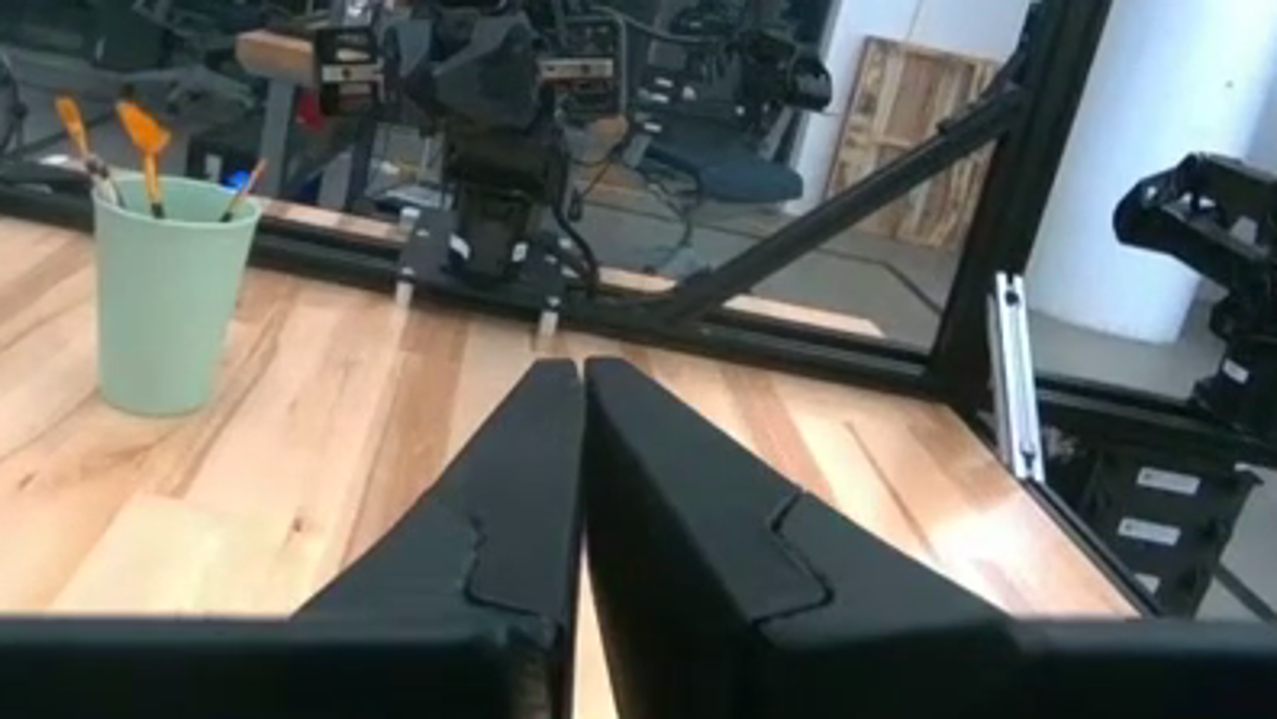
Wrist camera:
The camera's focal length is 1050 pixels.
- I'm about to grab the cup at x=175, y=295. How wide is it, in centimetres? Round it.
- Approximately 7 centimetres
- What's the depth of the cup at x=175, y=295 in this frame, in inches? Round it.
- Approximately 20 inches
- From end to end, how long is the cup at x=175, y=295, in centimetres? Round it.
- Approximately 12 centimetres
